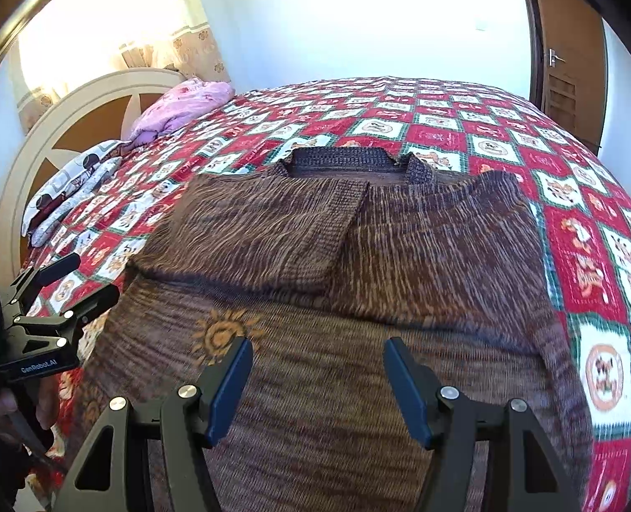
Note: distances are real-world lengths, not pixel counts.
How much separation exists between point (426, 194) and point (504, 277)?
0.377 feet

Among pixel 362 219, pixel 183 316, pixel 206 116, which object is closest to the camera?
pixel 183 316

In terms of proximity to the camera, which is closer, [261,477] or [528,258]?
[261,477]

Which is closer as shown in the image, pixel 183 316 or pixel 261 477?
pixel 261 477

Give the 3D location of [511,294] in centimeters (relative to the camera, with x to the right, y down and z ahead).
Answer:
(12.9, 2.3, 13.1)

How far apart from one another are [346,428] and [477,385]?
3.01 inches

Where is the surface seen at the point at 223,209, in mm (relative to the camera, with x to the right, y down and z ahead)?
(-99, -51, 258)

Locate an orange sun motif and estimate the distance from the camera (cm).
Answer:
(225, 332), 16.1 cm

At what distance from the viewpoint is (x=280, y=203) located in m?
0.242

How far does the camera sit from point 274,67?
5.984 ft

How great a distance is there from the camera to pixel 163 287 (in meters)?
0.206

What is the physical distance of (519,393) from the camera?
9.3 centimetres

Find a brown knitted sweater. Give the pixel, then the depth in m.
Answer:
(356,278), 0.173 m

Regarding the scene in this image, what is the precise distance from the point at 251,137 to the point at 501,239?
0.499 metres

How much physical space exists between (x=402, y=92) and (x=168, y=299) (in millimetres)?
781

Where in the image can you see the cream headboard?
(65, 124)

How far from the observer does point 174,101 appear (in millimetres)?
980

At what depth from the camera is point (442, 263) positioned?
0.535 feet

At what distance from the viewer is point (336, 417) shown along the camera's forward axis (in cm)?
11.4

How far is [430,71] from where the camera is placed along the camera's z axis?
1458mm
